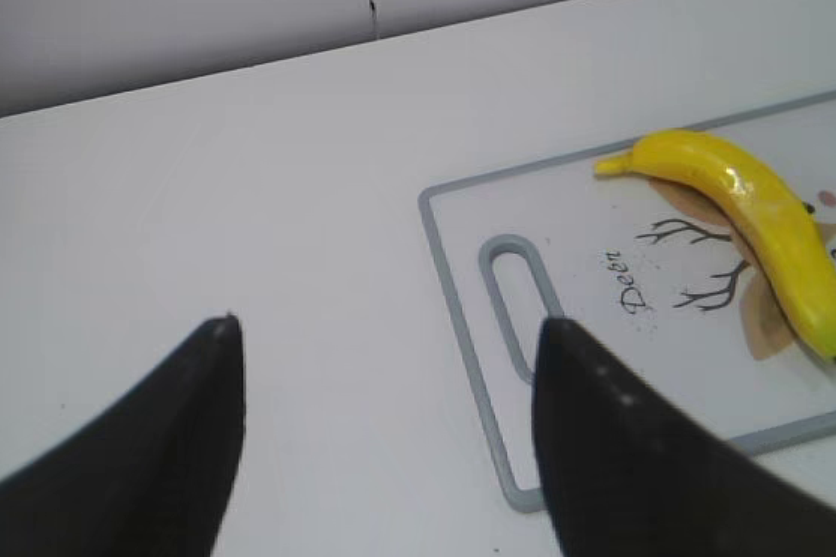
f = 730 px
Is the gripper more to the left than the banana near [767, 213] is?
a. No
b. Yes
b. Yes
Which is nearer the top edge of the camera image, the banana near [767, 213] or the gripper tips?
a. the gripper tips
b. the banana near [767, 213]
b. the banana near [767, 213]
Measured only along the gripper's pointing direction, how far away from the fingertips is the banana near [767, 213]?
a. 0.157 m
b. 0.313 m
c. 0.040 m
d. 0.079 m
b. 0.313 m
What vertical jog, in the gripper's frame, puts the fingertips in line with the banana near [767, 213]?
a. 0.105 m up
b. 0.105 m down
b. 0.105 m down
